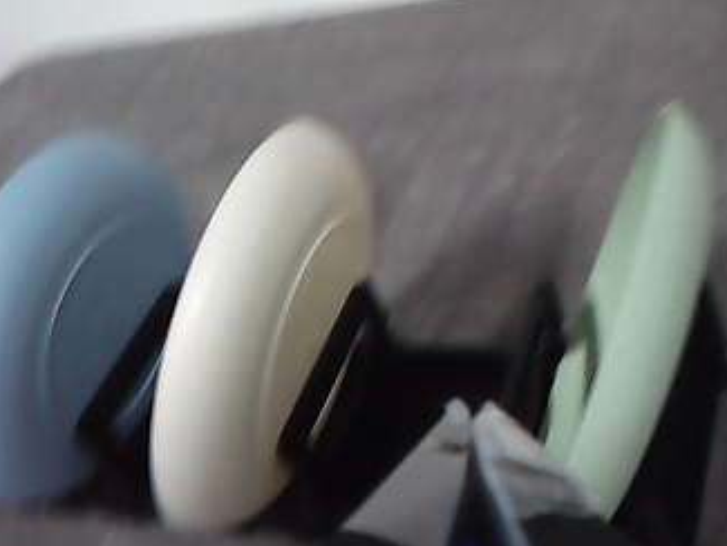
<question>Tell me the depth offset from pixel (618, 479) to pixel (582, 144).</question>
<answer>34.5 centimeters</answer>
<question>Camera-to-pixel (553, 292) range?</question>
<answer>56.6 centimeters</answer>
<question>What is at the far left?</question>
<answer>It is a blue plate standing on its edge.</answer>
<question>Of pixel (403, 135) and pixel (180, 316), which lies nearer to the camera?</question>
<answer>pixel (180, 316)</answer>
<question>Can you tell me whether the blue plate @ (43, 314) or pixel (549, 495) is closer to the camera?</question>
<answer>pixel (549, 495)</answer>
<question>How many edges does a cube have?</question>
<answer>A cube has 12 edges.</answer>
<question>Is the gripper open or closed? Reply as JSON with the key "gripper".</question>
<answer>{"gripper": "closed"}</answer>
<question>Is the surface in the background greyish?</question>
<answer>Yes, the background surface is a greyish colour.</answer>
